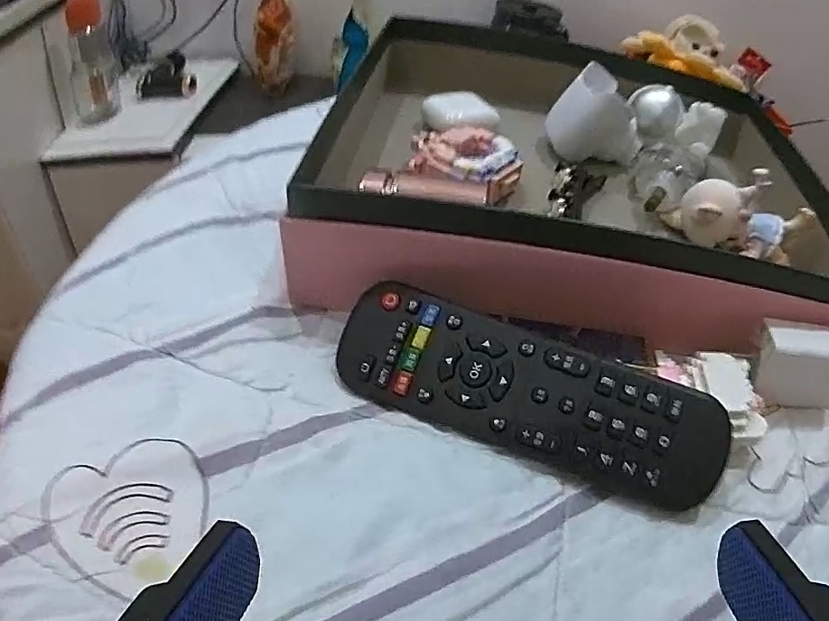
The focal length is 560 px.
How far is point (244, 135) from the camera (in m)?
0.308
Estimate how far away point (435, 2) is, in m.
0.954
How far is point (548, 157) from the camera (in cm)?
33.2
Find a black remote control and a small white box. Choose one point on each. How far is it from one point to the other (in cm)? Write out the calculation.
Black remote control: at (644, 438), depth: about 18.9 cm
Small white box: at (805, 364), depth: about 21.4 cm
Difference in the image plane: about 8.8 cm
Depth difference = 21.4 - 18.9 = 2.5 cm
Distance = sqrt(difference in the image plane^2 + depth difference^2) = sqrt(8.8^2 + 2.5^2) = 9.1 cm
